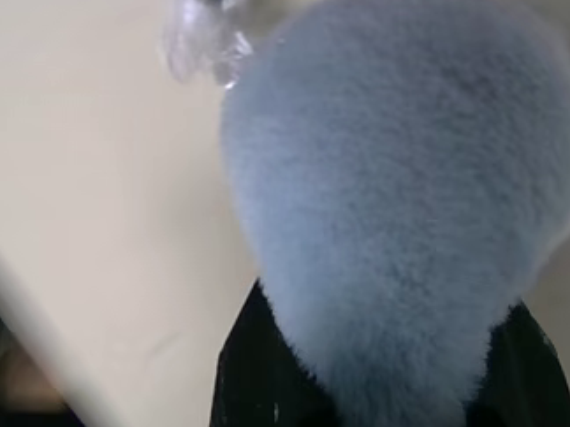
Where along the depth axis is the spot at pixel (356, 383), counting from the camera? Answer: Close to 9.7 cm.
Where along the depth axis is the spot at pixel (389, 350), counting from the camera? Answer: Close to 9.8 cm.
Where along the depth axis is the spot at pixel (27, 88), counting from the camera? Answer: Close to 14.7 cm.
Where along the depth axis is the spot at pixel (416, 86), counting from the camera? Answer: Close to 10.5 cm.
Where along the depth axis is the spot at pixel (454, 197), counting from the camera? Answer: Close to 10.2 cm.
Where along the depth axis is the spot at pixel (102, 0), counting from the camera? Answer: Close to 14.1 cm.
